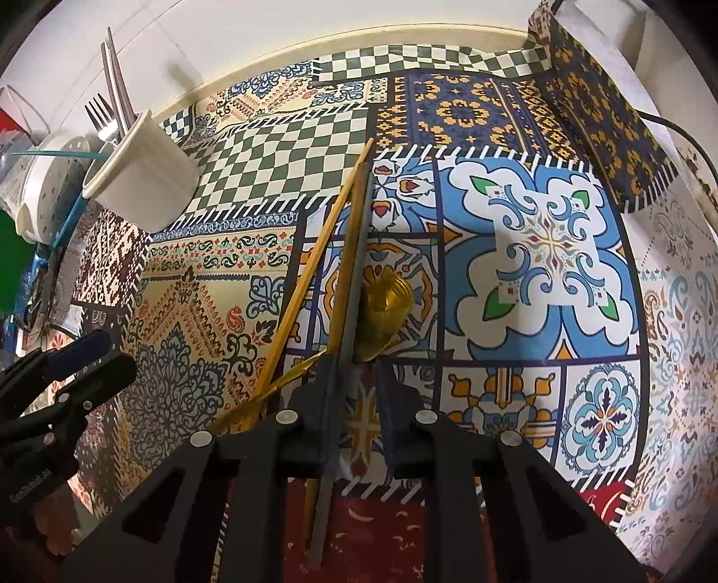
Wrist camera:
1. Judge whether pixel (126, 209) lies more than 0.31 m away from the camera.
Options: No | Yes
No
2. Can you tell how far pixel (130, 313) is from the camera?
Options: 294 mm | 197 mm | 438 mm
197 mm
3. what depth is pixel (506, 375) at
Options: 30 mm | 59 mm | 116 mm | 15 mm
116 mm
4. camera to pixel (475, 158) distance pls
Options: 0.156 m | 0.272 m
0.156 m
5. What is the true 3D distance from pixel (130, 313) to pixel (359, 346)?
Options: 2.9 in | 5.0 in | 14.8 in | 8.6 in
8.6 in
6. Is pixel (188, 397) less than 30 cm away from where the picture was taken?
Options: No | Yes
Yes
